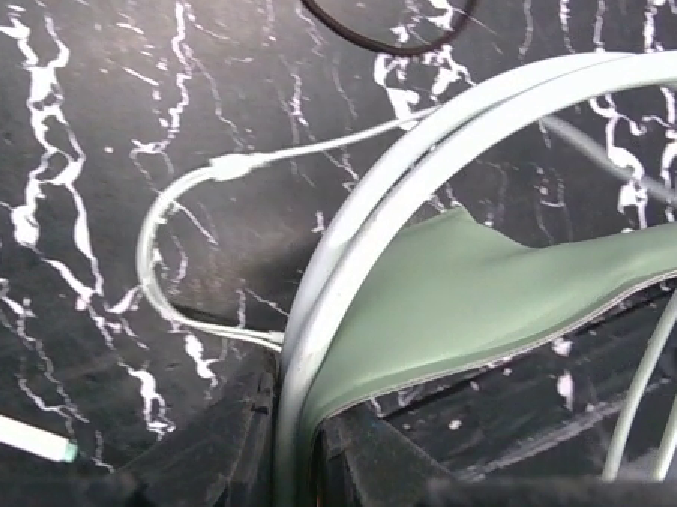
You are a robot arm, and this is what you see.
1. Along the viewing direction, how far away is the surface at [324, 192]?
approx. 15.0in
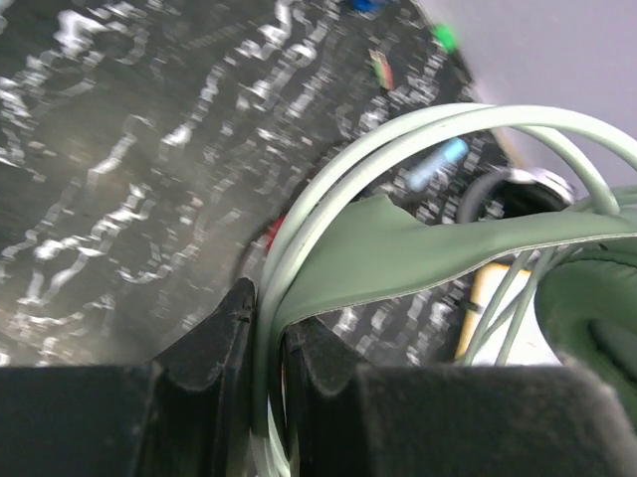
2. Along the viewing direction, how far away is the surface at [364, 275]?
approx. 4.5in
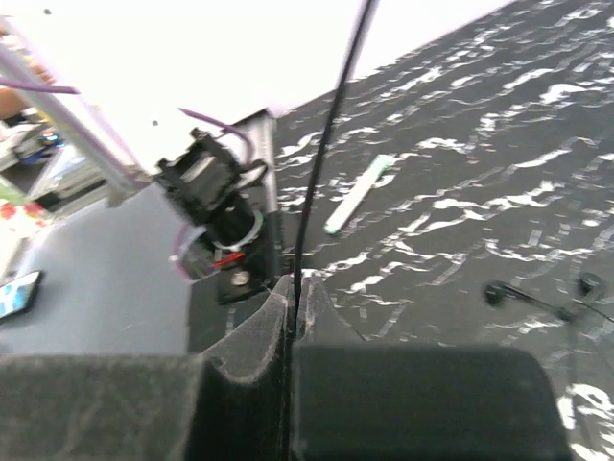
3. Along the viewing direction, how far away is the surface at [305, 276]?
approx. 17.7in
